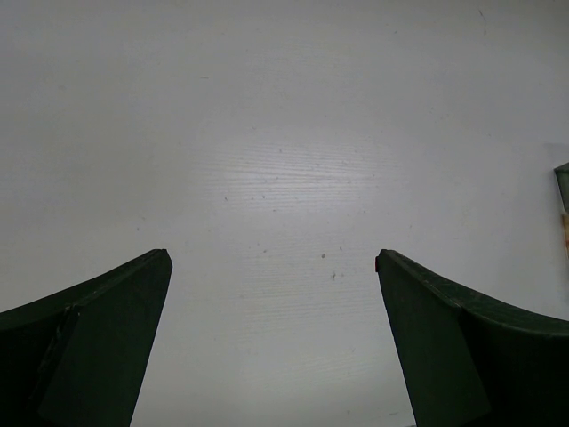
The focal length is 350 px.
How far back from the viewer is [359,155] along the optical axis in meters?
0.448

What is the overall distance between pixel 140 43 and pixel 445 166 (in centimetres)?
41.9

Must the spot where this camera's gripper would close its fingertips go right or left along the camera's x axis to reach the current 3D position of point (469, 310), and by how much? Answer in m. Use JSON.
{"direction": "right", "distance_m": 0.049}

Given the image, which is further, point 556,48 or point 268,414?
point 556,48

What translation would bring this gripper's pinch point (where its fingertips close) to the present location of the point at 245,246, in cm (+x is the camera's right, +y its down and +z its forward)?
(-4.0, 1.5, 24.0)

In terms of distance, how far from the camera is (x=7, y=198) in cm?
33.4

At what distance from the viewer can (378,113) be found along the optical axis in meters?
0.466

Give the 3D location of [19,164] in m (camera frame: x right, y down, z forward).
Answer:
(-0.266, -0.054, 0.342)

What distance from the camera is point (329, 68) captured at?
1.502 ft

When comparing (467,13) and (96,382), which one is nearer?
(96,382)

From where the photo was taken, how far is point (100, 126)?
0.368m

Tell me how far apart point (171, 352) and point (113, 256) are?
0.114 metres

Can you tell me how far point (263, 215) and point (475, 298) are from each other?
1.050 ft

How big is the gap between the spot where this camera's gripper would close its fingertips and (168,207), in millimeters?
257

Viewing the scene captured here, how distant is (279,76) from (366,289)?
0.933ft

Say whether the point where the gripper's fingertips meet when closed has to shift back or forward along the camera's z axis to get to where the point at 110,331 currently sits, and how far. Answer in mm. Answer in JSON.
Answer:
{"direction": "back", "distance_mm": 50}

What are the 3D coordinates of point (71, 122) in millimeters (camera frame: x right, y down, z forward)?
(-226, -101, 361)

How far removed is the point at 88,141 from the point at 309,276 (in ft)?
0.921

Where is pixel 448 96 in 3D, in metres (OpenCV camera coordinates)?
(0.236, -0.178, 0.504)

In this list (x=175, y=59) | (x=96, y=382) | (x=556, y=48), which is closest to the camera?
(x=96, y=382)

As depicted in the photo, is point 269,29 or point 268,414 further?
point 269,29

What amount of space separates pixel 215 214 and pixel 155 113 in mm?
132

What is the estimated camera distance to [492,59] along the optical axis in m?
0.541

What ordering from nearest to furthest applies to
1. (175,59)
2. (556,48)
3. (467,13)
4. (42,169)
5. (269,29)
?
(42,169) → (175,59) → (269,29) → (467,13) → (556,48)

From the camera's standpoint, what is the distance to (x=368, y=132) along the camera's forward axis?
457 mm

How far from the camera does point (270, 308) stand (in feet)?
1.267

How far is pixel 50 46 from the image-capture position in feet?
1.208
